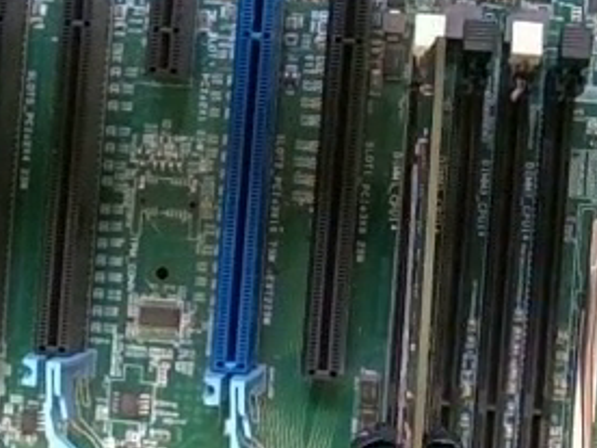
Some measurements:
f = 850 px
camera depth of the surface at (489,76) ... 0.193 metres.
range the surface at (174,102) to the surface at (27,61) ... 0.037 metres.
the surface at (277,345) z distance from camera ... 0.201 metres.
the surface at (364,24) distance from lens ... 0.189 metres.
depth reading for the surface at (29,258) ... 0.205 metres.
